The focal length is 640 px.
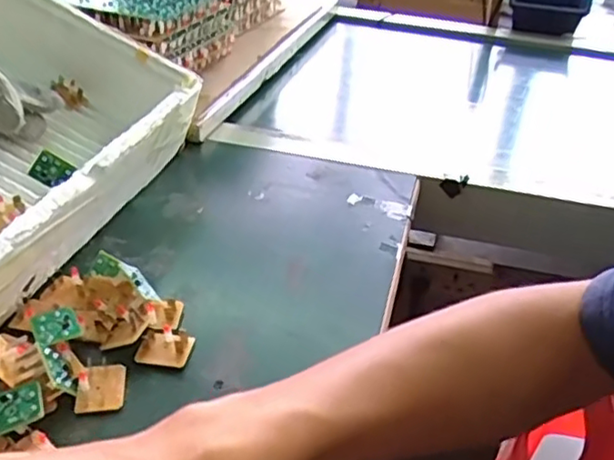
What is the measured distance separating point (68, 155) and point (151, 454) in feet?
1.045

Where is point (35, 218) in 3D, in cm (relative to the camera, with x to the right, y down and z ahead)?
(-15.6, -0.7, 37.5)

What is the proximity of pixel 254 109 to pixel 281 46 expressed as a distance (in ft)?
0.317

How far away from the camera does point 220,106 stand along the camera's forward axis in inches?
24.07

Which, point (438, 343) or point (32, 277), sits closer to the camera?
point (438, 343)

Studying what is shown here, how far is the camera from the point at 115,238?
1.568 ft

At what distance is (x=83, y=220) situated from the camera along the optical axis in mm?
430

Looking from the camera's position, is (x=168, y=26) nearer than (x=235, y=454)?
No

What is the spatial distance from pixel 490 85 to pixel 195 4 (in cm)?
57.4

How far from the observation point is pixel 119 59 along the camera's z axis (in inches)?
21.23

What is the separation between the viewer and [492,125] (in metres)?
1.134

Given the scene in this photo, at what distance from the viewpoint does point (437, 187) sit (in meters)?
0.562

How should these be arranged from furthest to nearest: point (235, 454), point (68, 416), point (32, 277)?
point (32, 277)
point (68, 416)
point (235, 454)

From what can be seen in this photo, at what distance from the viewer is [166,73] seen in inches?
20.90

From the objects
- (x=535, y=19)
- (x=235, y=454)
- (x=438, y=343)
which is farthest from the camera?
(x=535, y=19)

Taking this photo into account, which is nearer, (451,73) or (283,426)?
(283,426)

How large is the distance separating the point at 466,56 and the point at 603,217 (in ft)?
1.556

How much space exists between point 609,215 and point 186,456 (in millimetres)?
444

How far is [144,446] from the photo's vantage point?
0.256 meters

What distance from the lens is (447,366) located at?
30.4 centimetres

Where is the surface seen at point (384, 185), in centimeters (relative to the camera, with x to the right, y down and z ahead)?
(6.8, -3.9, 55.4)

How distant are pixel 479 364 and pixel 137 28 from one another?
1.396 feet

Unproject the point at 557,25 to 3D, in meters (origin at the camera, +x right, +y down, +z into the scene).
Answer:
(0.382, -0.312, 0.954)
